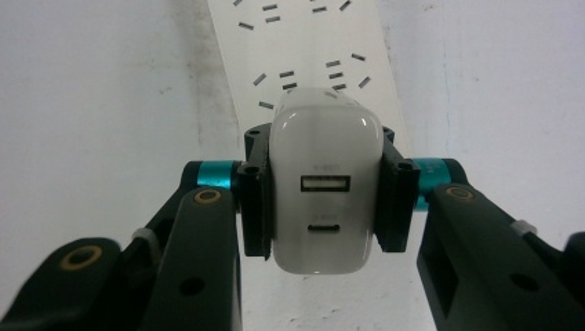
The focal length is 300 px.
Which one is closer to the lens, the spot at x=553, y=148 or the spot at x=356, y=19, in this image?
the spot at x=356, y=19
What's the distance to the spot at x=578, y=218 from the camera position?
about 20.5 centimeters
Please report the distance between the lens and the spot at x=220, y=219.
about 6.7 centimeters
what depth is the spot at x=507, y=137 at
about 20.0 centimeters
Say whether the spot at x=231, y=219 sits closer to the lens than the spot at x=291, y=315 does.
yes
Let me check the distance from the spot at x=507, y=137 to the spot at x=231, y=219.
about 20.9 centimeters
